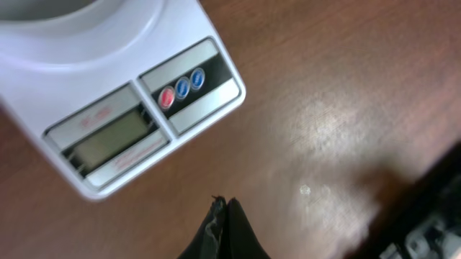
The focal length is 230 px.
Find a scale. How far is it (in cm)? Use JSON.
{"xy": [120, 79], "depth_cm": 17.1}
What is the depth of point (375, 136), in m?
0.28
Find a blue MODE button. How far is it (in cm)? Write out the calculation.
Location: (197, 76)
Edge pixels: (197, 67), (197, 90)
Span in the image = 90 − 67 = 23 px
Physical span ≈ 1.8 cm
Distance from the camera = focal length × physical span ÷ span in the image = 230 × 1.8 ÷ 23 = 18.0 cm
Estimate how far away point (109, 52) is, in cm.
15.6
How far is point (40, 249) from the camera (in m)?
0.17
